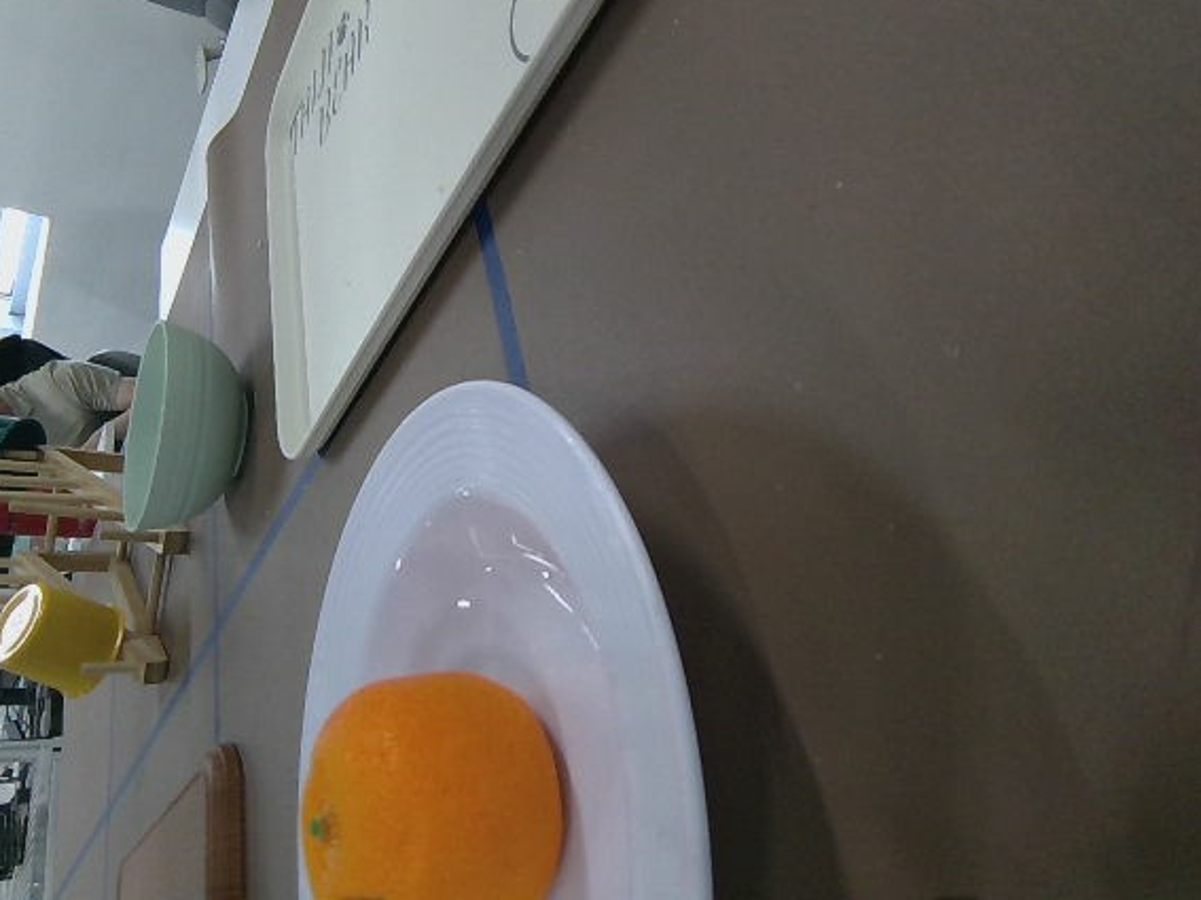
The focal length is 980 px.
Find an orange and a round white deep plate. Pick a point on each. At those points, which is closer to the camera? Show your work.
Orange: pixel (433, 803), depth ~ 23.4 cm
Round white deep plate: pixel (490, 560), depth ~ 27.8 cm
Depths: 23.4 < 27.8
Closer: orange
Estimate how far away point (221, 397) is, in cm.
59.8
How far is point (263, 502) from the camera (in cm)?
56.9
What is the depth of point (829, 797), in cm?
18.9
